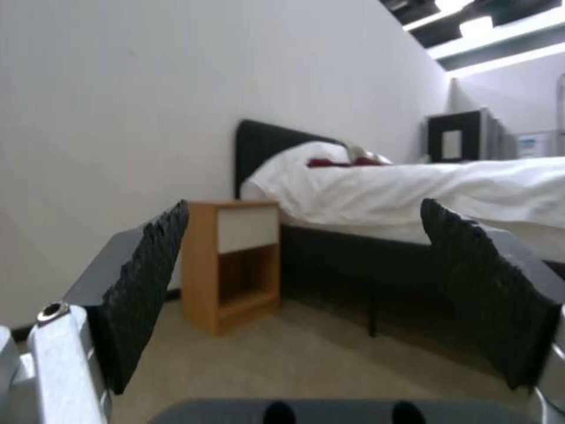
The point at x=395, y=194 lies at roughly 1.13m from the camera.
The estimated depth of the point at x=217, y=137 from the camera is 1.78m.
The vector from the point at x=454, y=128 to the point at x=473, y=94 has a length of 1.18m.
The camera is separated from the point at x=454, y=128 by 3.51m.
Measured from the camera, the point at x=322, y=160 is 1.64m away.
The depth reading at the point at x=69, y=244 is 1.26m.
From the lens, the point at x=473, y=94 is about 4.26m away.
